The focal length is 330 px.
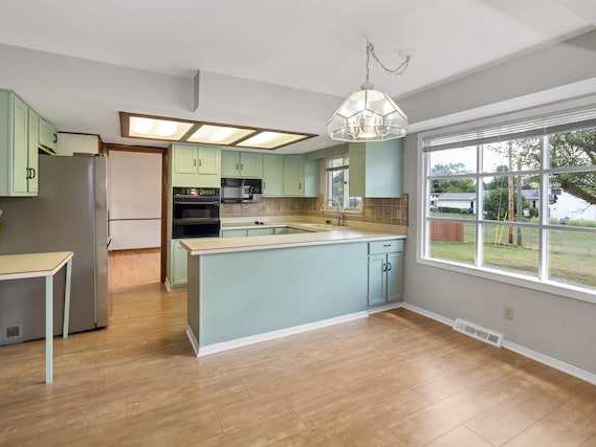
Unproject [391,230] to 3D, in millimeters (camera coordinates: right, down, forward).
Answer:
(1191, 95, 4224)

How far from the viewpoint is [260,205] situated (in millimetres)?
5886

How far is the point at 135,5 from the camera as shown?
185cm

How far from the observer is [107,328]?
134 inches

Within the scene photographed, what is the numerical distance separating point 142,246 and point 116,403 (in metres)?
6.34

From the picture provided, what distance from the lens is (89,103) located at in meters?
2.75

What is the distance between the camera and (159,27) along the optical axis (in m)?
2.09

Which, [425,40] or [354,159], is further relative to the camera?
[354,159]

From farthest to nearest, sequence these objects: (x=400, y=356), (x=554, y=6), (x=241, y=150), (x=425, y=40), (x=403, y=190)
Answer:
1. (x=241, y=150)
2. (x=403, y=190)
3. (x=400, y=356)
4. (x=425, y=40)
5. (x=554, y=6)

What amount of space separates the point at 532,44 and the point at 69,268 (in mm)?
4202

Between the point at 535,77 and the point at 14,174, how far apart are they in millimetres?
3895

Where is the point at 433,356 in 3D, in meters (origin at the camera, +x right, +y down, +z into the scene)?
(1.16, 1.14, 2.84)

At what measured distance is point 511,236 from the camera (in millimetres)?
3103

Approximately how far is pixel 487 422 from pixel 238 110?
2.94 metres

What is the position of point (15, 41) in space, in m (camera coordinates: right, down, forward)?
(-1.96, -1.26, 2.31)

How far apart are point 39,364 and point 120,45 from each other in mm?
2535

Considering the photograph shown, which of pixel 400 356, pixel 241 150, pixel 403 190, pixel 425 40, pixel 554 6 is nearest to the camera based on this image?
pixel 554 6

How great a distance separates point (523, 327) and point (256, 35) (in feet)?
10.5

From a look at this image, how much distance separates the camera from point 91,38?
2.24 meters

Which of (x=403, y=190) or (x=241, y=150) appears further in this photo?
(x=241, y=150)

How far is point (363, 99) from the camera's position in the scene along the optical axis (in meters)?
1.98

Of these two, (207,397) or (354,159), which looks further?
(354,159)

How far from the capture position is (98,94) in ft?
8.63
